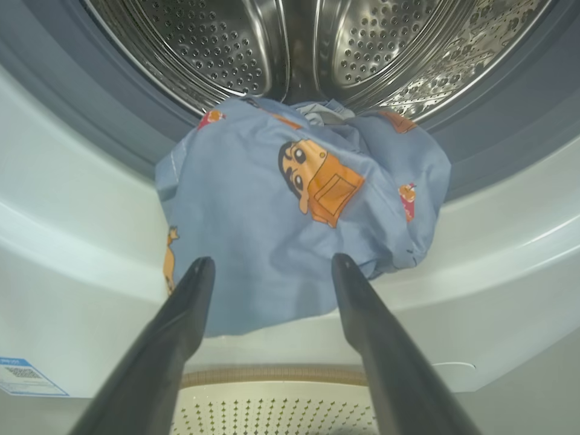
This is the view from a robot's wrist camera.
Q: The washing machine located at (499, 254) and point (89, 159): which of them is farther from the lens?
A: The washing machine located at (499, 254)
Q: i need the depth for point (382, 53)
A: 42.8 cm
Q: Can you tell how far point (323, 377) is from the camera?
A: 27.9 cm
Q: Need to know if the clothes located at (293, 217) is further from the camera than the blue label located at (10, 374).
A: No
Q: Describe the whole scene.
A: A bunched-up blue cloth printed with cartoon figures lies over the rim of a washing machine, with the perforated metal drum behind it. Two dark gripper fingers reach in from the bottom of the view. Below the machine's opening is a beige item with rows of small holes, and a blue and white label is at the lower left.
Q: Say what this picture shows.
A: A blue cloth with cartoon prints hangs out of the opening of a front-loading washing machine, with two dark gripper fingers in front of it.
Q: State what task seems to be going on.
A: The gripper seems to be moving laundry into or out of a washing machine.
